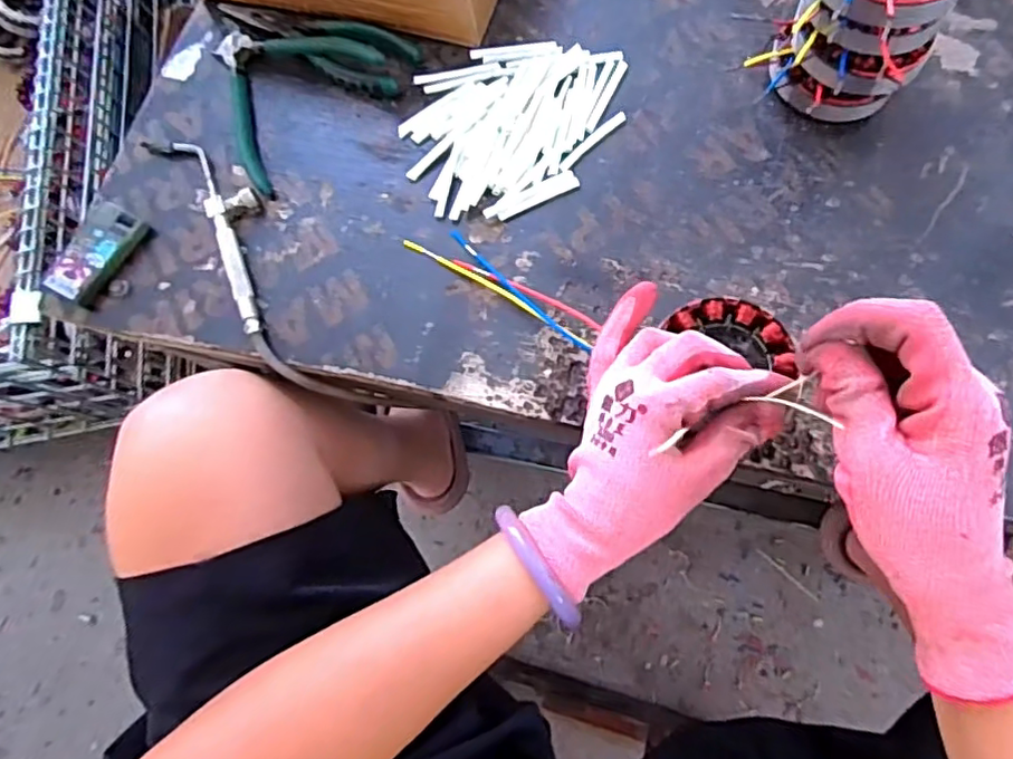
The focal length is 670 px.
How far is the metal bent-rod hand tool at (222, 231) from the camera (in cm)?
45.4
